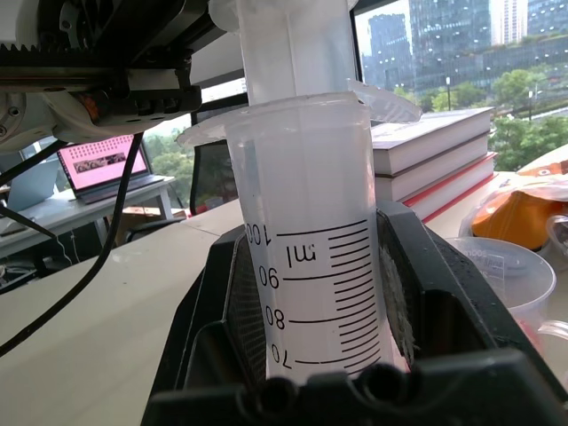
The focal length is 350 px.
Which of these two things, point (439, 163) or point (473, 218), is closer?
point (473, 218)

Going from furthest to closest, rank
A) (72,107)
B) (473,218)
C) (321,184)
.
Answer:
1. (473,218)
2. (72,107)
3. (321,184)

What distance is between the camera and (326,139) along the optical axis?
3.06 inches

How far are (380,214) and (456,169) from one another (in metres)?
0.49

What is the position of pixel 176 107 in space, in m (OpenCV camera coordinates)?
(-0.038, -0.038, 0.127)

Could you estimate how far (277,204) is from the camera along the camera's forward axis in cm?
8.0

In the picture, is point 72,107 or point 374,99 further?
point 72,107

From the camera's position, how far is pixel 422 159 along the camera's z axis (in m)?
0.47

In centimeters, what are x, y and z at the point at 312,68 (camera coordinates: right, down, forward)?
(0.7, -3.2, 7.9)

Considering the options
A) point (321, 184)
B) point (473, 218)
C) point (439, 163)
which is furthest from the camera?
point (439, 163)

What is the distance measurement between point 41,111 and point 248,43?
6.03 inches

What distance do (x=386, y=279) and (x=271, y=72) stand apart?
57 mm

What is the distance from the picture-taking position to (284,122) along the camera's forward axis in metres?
0.08

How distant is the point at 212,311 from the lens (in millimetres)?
65

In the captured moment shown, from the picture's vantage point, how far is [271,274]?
8.4cm

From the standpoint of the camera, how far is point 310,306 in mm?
83

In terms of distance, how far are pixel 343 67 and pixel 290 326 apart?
2.45 inches

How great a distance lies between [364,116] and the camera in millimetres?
83

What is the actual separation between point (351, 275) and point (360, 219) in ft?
0.04

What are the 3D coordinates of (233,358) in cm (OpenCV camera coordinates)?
(-0.8, 2.7, 6.4)

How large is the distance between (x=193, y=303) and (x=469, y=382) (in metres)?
0.05

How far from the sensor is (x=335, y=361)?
86 millimetres
